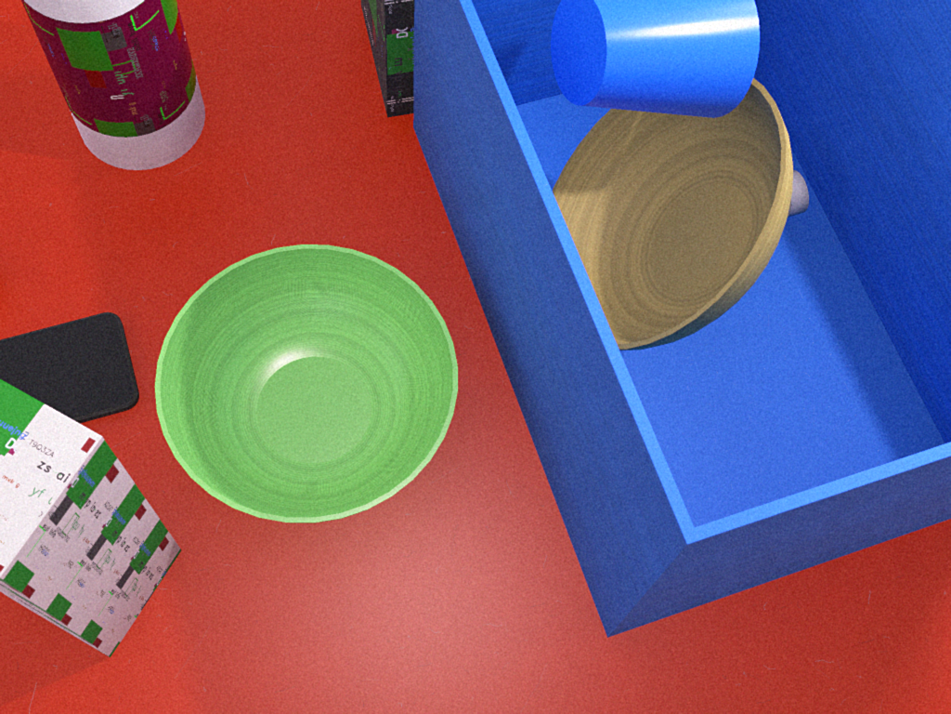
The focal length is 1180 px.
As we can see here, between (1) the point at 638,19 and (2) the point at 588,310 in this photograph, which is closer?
(2) the point at 588,310

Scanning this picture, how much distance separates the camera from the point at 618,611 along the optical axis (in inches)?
26.04

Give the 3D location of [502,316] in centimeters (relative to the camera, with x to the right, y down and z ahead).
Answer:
(1.7, -2.5, 73.6)

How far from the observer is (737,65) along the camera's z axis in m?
0.626

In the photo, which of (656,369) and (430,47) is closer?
(430,47)

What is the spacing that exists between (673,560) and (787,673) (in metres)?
0.220

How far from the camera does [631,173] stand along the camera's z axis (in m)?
0.741

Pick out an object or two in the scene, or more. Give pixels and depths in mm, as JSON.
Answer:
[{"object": "bowl", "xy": [677, 213], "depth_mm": 723}]

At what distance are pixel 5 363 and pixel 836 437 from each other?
534mm

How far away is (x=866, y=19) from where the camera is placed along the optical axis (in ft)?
2.350

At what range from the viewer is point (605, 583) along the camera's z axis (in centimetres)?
67.3

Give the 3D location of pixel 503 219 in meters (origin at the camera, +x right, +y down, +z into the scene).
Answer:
(0.016, -0.077, 0.661)

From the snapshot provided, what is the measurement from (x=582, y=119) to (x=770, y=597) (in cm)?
35.8

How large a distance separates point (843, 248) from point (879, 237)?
0.050 m

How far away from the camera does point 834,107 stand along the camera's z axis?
78.0 cm

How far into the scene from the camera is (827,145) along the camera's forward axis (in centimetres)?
80.3

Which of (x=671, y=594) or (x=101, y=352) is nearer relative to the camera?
(x=671, y=594)

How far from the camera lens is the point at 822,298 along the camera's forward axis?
805 mm
